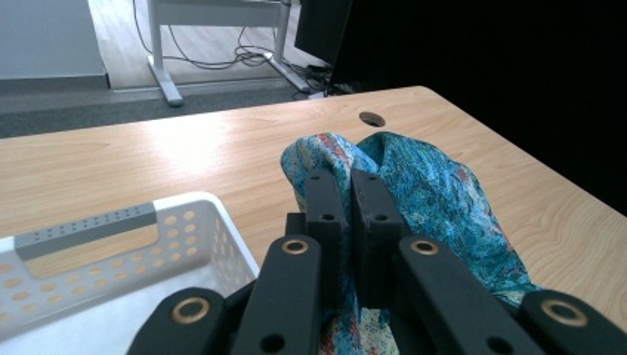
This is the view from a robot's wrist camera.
Of the two, the surface at (70, 74) and the surface at (238, 67), the one nearest the camera is the surface at (70, 74).
Between the surface at (139, 169) and the surface at (187, 62), the one lying at greater depth is the surface at (187, 62).
The z-distance from the camera to the surface at (468, 252) is 11 centimetres.
Measured from the camera, the surface at (27, 244) is 20 centimetres away.
Measured from the camera, the surface at (22, 108) is 131 centimetres away.
Straight-line distance, the surface at (70, 74) to the surface at (27, 244): 162 centimetres.
